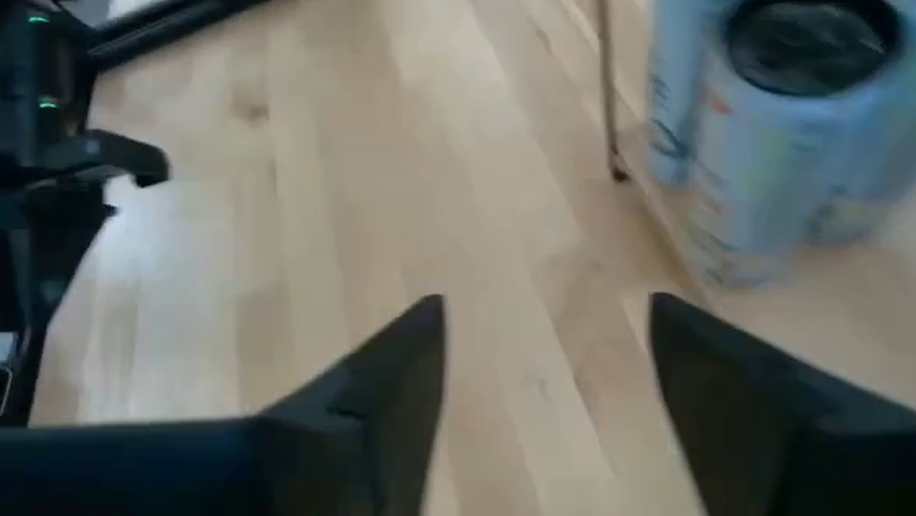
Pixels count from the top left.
Question: If the arm jogs its gripper a bit to the left in the camera image, does that move it toward or away from the black lid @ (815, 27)?
1: toward
2: away from
Answer: 2

Question: In a right-to-left scan of the image, is the black lid met after or before the midpoint?
1: after
2: before
Answer: 2

